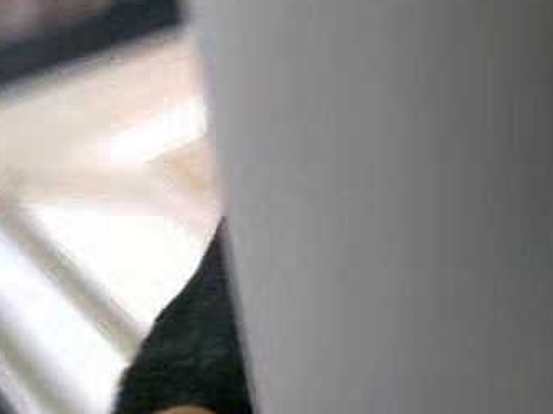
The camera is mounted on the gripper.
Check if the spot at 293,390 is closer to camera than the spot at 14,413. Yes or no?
Yes.
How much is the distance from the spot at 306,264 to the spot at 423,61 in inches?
0.9 inches.
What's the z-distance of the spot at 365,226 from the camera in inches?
2.1 inches.
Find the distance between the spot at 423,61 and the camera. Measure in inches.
1.8 inches.
